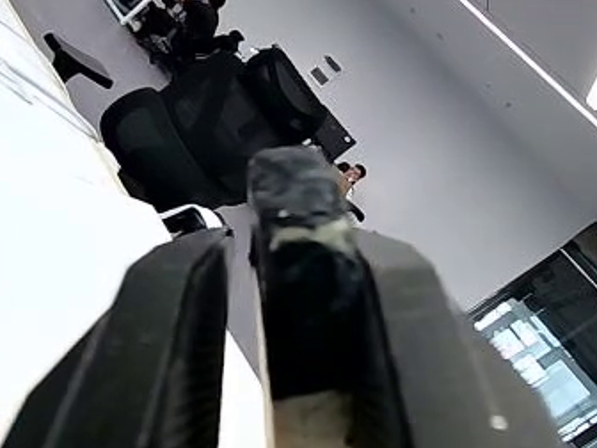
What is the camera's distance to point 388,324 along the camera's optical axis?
67 mm

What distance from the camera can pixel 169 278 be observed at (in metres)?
0.071

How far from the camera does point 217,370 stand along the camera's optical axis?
0.082 meters

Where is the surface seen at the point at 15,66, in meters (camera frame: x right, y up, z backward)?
(-0.355, 0.197, -0.655)

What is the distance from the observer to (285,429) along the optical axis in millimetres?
82

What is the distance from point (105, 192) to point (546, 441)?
2.094ft

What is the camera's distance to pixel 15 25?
750mm

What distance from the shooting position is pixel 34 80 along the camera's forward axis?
675mm

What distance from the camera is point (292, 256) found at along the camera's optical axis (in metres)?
0.074

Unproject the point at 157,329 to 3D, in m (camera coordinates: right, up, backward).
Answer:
(-0.017, -0.012, -0.063)

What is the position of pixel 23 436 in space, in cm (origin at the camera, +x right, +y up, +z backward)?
(-2.7, -2.1, -5.4)

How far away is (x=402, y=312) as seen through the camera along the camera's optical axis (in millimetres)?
69

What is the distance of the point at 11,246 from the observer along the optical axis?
415 mm
